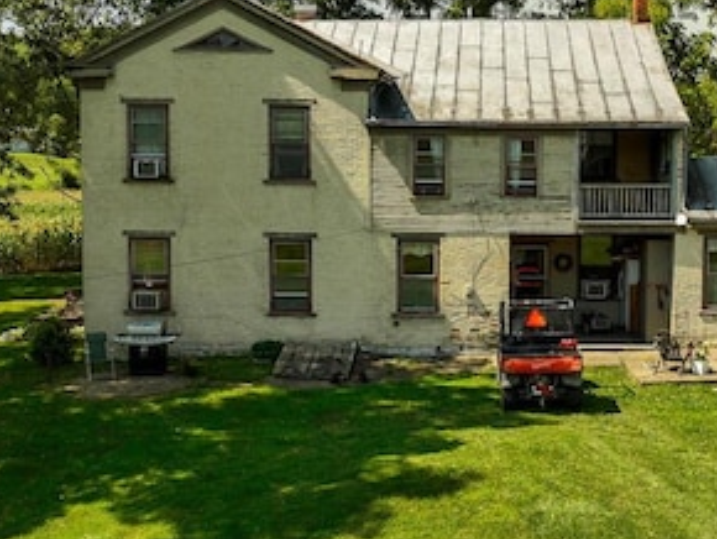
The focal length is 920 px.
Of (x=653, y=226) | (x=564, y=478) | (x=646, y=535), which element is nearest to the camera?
(x=646, y=535)

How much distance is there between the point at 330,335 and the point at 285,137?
17.6ft

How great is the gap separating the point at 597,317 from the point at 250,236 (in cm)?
1002

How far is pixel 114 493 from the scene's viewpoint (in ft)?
52.0

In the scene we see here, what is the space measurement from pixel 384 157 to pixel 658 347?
868 cm

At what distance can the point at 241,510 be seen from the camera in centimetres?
1448

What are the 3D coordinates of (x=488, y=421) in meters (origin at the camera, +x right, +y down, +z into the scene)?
(2.61, 3.00, 18.45)

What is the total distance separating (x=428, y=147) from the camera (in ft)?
79.3

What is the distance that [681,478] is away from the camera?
1476 centimetres

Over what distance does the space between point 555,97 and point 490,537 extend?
1470 centimetres

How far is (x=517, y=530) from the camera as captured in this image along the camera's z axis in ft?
42.2

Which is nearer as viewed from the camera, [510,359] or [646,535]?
[646,535]

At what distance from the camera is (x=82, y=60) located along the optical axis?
24.1m

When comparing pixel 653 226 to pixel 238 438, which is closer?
pixel 238 438

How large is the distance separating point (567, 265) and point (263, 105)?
9.74m

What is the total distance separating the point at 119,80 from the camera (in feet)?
80.3

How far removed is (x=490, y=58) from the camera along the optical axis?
1019 inches

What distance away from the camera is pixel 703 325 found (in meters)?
24.0

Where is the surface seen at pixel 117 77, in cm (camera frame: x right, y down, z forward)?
(-626, -505, 2446)

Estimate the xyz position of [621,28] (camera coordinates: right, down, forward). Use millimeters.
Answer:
(7993, -7317, 26945)

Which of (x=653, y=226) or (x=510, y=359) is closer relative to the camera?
(x=510, y=359)

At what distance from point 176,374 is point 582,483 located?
38.7 ft

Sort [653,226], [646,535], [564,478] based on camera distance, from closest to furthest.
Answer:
[646,535]
[564,478]
[653,226]
